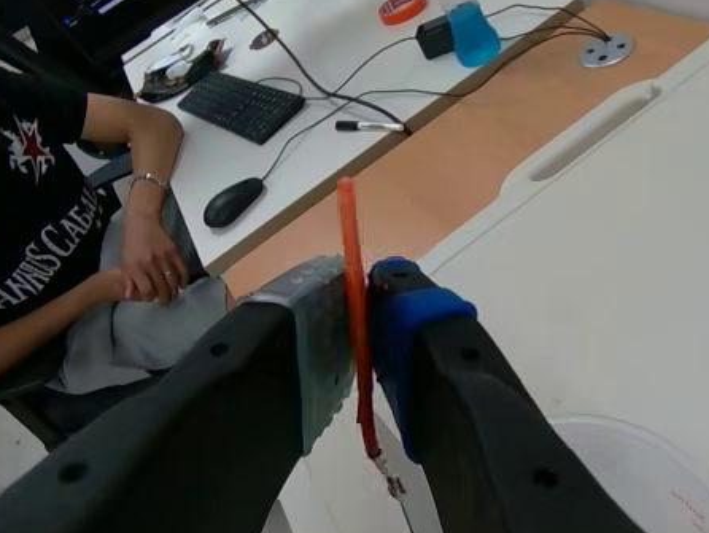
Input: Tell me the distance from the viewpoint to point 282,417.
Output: Depth: 99 mm.
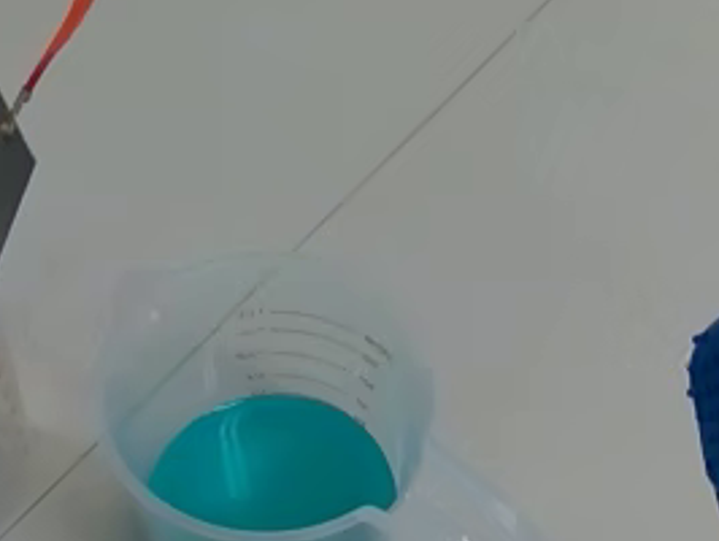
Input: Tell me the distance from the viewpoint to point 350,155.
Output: Depth: 483 mm.
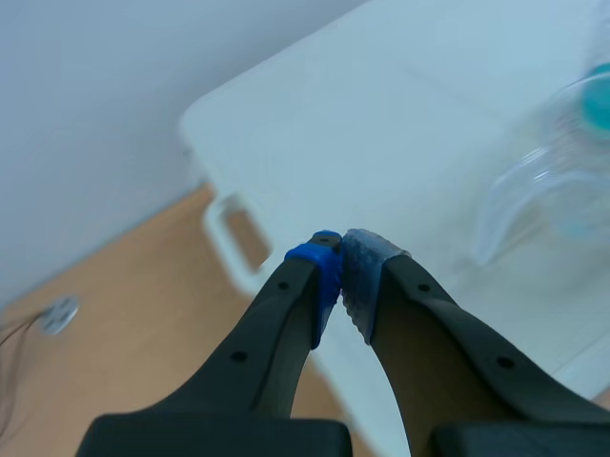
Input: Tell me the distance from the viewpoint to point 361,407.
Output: Depth: 244 mm.
